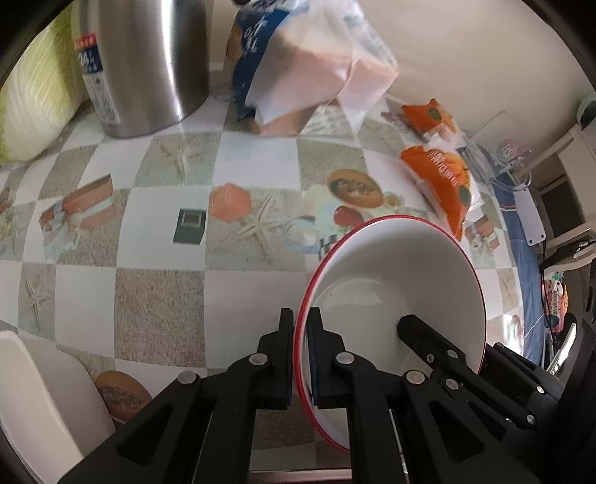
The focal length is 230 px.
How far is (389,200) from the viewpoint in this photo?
0.19 meters

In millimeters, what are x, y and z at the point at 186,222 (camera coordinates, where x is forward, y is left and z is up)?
(142, 76, 23)

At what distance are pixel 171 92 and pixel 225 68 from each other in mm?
79

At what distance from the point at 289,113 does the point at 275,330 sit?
0.15 meters

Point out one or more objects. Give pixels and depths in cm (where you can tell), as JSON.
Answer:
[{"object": "table", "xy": [160, 298], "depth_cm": 12.5}, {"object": "orange snack packet", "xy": [440, 182], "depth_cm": 18.1}, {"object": "brushed-steel kettle", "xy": [148, 67]}, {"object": "white dish", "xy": [40, 406]}, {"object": "pale green cabbage", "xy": [33, 100]}]

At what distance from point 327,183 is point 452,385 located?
164 millimetres

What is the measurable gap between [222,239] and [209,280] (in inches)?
1.10

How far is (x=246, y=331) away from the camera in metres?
0.13

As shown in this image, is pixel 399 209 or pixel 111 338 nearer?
pixel 111 338

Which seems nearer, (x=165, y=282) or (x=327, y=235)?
(x=165, y=282)

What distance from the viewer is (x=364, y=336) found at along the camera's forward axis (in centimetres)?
14.0

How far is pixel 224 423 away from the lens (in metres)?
0.05

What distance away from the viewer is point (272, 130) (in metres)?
0.17

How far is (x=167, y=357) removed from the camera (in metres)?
0.12

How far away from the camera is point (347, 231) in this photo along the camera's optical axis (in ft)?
0.56

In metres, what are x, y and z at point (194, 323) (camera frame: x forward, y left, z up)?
(0.126, 0.063, -0.042)

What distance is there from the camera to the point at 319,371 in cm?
7.4
